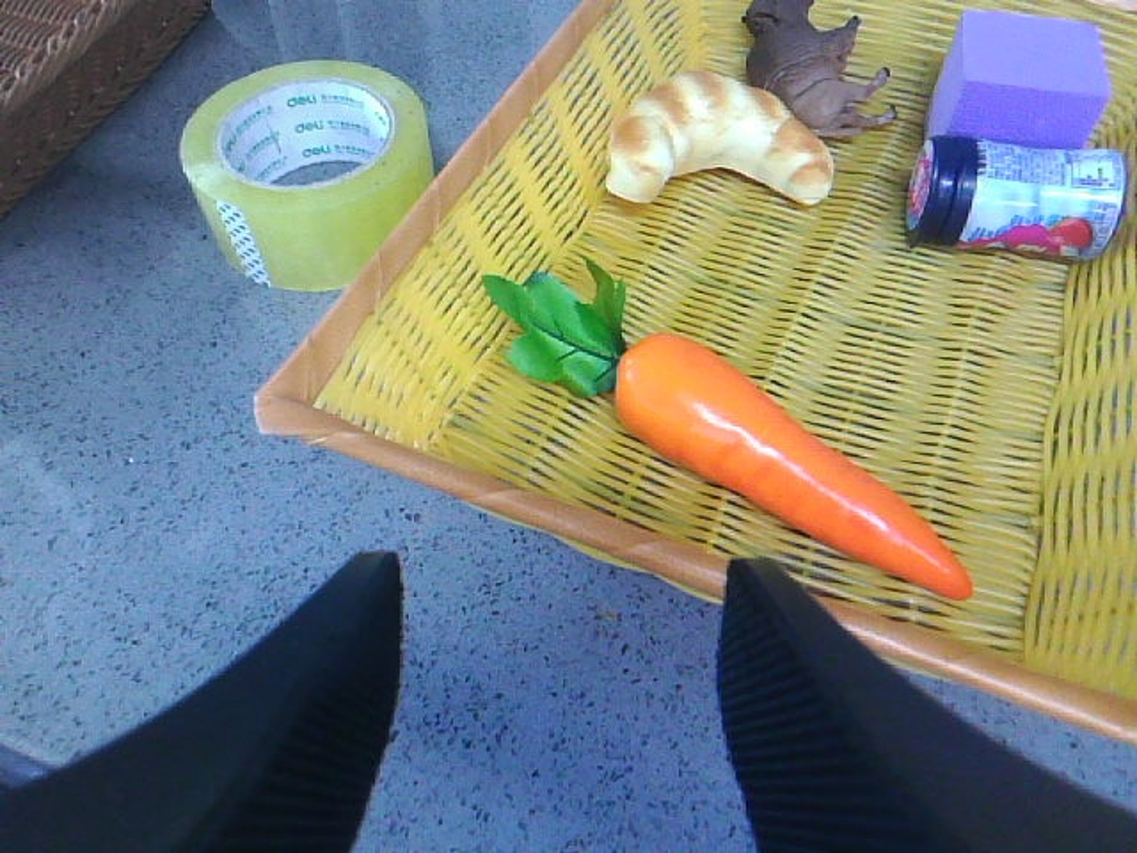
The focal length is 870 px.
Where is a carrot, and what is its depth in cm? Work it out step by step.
Pixel: (688, 404)
Endpoints: (506, 279), (932, 591)
Apparent size = sqrt((932 - 506)^2 + (591 - 279)^2) = 528 px
Actual size: about 18.4 cm
Depth = focal length * actual size / apparent size = 870 * 18.4 / 528 = 30.3 cm
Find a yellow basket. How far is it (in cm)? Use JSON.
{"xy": [972, 377], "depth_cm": 35.8}
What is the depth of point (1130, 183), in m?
0.39
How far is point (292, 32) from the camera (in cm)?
51.2
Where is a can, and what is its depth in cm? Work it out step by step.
Pixel: (981, 194)
Endpoints: (1012, 249), (1021, 146)
Apparent size = sqrt((1021 - 1012)^2 + (249 - 146)^2) = 103 px
Actual size: about 4.3 cm
Depth = focal length * actual size / apparent size = 870 * 4.3 / 103 = 36.3 cm
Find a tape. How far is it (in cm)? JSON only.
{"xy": [306, 159], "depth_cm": 45.1}
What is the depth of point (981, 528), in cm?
31.6
